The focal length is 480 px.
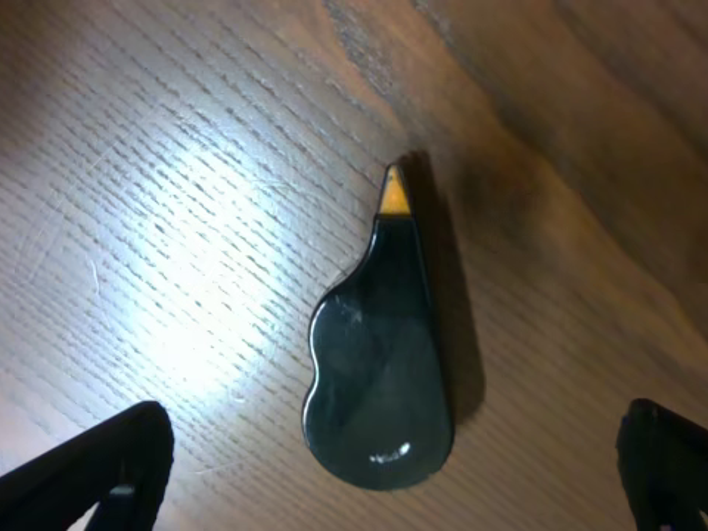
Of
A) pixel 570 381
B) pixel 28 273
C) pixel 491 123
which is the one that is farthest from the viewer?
pixel 28 273

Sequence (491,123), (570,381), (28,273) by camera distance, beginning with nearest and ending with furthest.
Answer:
(491,123) → (570,381) → (28,273)

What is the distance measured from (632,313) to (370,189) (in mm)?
83

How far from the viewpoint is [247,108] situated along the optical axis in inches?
5.21

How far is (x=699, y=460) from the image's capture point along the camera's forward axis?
6.5 cm

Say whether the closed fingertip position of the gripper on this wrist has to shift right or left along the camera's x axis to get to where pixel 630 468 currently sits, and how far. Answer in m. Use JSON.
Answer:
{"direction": "right", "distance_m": 0.044}

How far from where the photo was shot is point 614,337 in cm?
13.6

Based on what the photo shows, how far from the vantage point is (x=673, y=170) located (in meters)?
0.117

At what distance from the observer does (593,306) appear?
5.27 inches

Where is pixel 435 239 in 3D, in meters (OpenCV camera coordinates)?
(0.024, -0.007, 0.135)

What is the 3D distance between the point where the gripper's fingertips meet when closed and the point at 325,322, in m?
0.045

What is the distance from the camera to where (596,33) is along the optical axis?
0.362 feet

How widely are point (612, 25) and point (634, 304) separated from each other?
0.075 meters

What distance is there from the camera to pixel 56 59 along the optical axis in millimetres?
137

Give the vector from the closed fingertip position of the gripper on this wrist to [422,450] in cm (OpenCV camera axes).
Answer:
(1.4, 2.0, 4.5)

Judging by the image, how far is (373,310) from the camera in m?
0.129

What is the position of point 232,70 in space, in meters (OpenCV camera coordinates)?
(-0.032, -0.052, 0.129)

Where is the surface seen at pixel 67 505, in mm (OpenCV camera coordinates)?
(-42, 35, 73)

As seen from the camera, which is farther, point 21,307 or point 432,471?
point 21,307

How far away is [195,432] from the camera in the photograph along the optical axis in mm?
177

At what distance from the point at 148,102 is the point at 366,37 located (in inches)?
2.51

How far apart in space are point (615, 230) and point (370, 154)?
0.230 ft

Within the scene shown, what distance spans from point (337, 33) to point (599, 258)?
0.093 m

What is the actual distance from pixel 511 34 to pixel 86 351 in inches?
6.61

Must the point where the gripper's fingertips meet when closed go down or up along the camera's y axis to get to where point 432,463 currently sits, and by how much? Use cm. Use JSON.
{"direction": "down", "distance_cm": 2.4}

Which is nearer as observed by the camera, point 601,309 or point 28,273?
point 601,309

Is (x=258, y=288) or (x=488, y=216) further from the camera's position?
(x=258, y=288)
